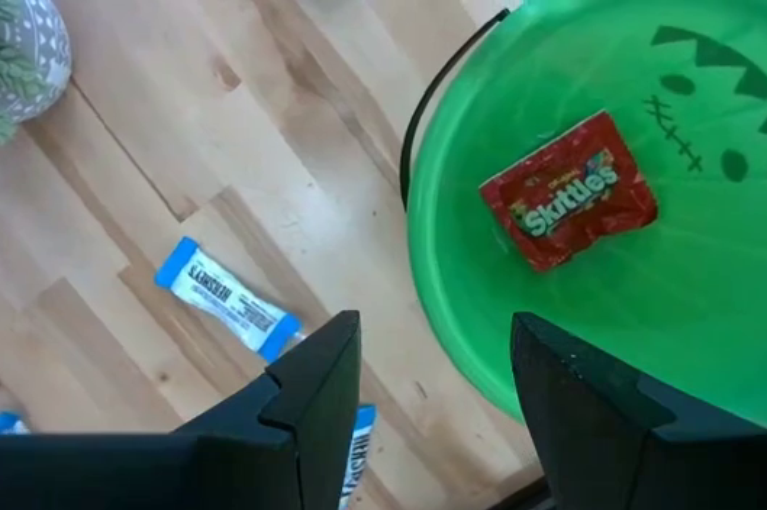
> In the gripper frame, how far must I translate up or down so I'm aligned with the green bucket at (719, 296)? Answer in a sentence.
In the tool frame, the vertical correction needed to align with the green bucket at (719, 296) is 3.6 cm down.
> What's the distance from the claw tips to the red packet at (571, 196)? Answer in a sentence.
The gap between the jaw tips and the red packet at (571, 196) is about 19.3 cm.
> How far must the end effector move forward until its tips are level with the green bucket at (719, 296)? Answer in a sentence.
The green bucket lies ahead of the gripper tips, along the gripper axis, by 10.0 cm.
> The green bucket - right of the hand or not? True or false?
true
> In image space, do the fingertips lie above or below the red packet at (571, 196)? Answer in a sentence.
The fingertips appear below the red packet at (571, 196) in the picture.
